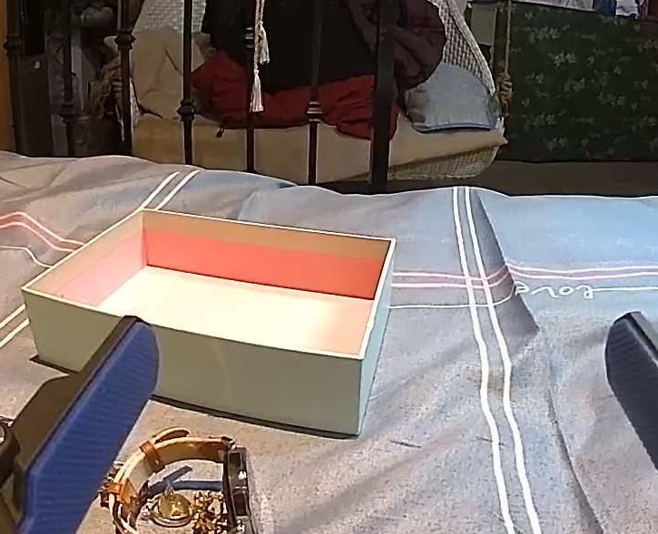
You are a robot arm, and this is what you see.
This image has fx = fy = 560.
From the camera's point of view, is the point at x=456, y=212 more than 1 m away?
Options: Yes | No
No
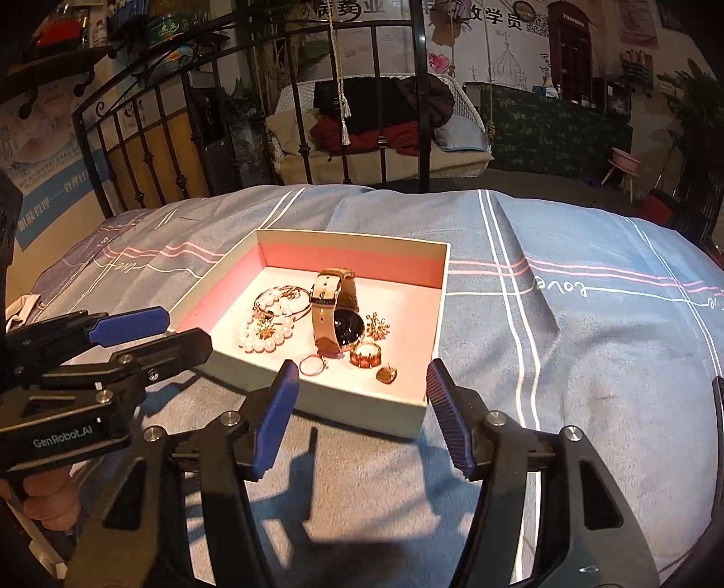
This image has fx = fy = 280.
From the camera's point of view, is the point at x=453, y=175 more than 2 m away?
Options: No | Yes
No
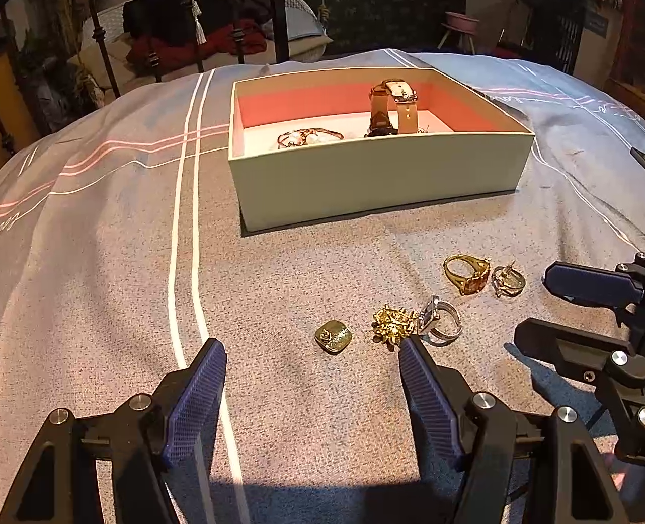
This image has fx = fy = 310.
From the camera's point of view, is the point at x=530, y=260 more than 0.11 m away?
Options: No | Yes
Yes
